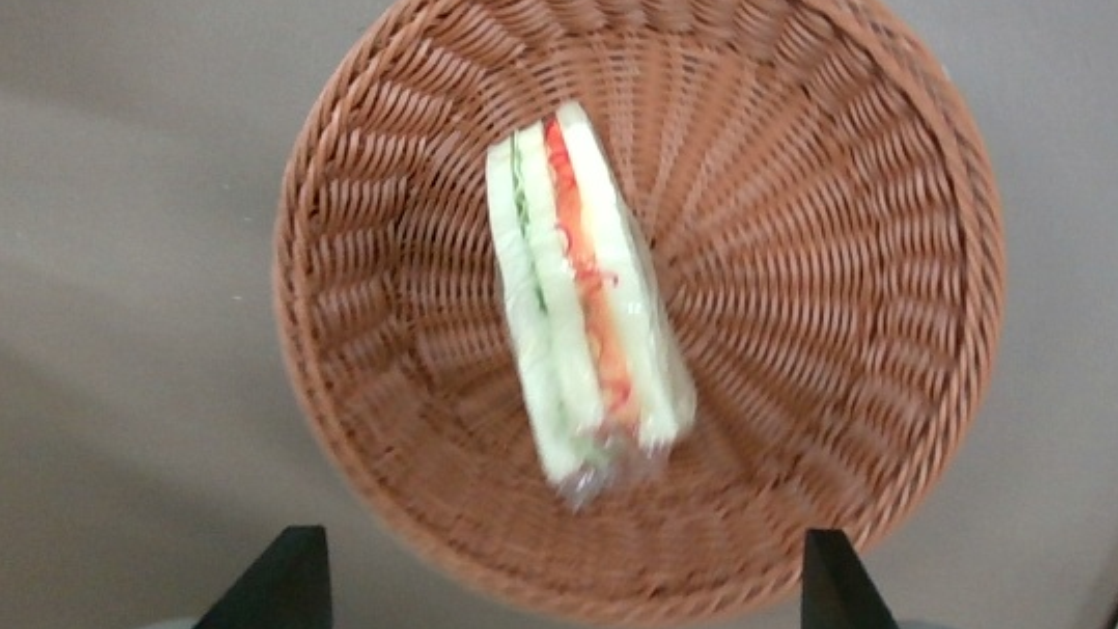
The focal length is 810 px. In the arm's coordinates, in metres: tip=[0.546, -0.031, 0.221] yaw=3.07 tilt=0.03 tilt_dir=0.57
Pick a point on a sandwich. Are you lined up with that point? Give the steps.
Sandwich: pixel (577, 306)
Where the gripper would land: (600, 385)
Offset right in the image ≈ -0.009 m
Offset up in the image ≈ 0.022 m
Image right, in the arm's axes = (cos(yaw), sin(yaw)) = (cos(3.07), sin(3.07)) = (-0.997, 0.072)
Image up, in the arm's axes = (-sin(yaw), cos(yaw)) = (-0.072, -0.997)
Move = offset right × image right + offset up × image up = -0.009 × (-0.997, 0.072) + 0.022 × (-0.072, -0.997) = (0.007, -0.023) m
Goal = tip + move = (0.546, -0.031) + (0.007, -0.023) = (0.553, -0.054) m
Distance to move = √(0.007² + (-0.023)²) = 0.024 m
Lined up (within 0.02 m)? 0.024 ≥ 0.02, so no
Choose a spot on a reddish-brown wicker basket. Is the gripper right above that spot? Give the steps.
Reddish-brown wicker basket: pixel (834, 187)
Where the gripper would land: (600, 385)
Offset right in the image ≈ 0.098 m
Offset up in the image ≈ 0.057 m
Image right, in the arm's axes = (cos(yaw), sin(yaw)) = (cos(3.07), sin(3.07)) = (-0.997, 0.072)
Image up, in the arm's axes = (-sin(yaw), cos(yaw)) = (-0.072, -0.997)
Move = offset right × image right + offset up × image up = 0.098 × (-0.997, 0.072) + 0.057 × (-0.072, -0.997) = (-0.102, -0.050) m
Goal = tip + move = (0.546, -0.031) + (-0.102, -0.050) = (0.444, -0.081) m
Distance to move = √((-0.102)² + (-0.050)²) = 0.114 m
Lined up (within 0.02 m)? 0.114 ≥ 0.02, so no
